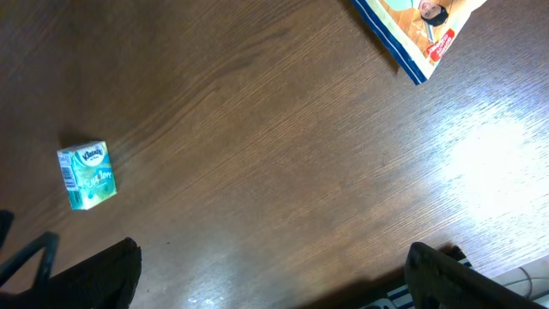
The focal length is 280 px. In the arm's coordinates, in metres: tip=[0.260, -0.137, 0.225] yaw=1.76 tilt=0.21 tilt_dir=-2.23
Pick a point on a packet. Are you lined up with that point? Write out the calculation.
Packet: at (84, 160)
Spot straight below the gripper: (301, 129)
Error right in the image ≈ -0.253 m
Error up in the image ≈ -0.037 m
Image right, in the arm's axes = (cos(yaw), sin(yaw)) = (cos(1.76), sin(1.76)) = (-0.188, 0.982)
Image up, in the arm's axes = (-sin(yaw), cos(yaw)) = (-0.982, -0.188)
Move = error right * image right + error up * image up = -0.253 * (-0.188, 0.982) + (-0.037) * (-0.982, -0.188) = (0.084, -0.241) m
New position = tip + move = (0.260, -0.137) + (0.084, -0.241) = (0.344, -0.378) m
Length of the move = sqrt(0.084^2 + (-0.241)^2) = 0.255 m
Lined up (within 0.02 m)? 0.255 >= 0.02, so no
